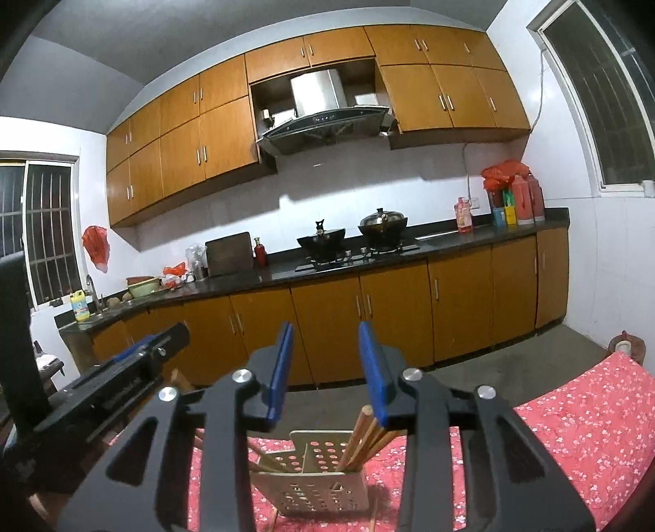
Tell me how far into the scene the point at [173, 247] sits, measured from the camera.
2.03 m.

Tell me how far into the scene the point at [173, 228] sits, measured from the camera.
2.00 m.

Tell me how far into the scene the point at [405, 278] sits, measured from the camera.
1.30 m.

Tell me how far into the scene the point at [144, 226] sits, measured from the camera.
2.03 m.

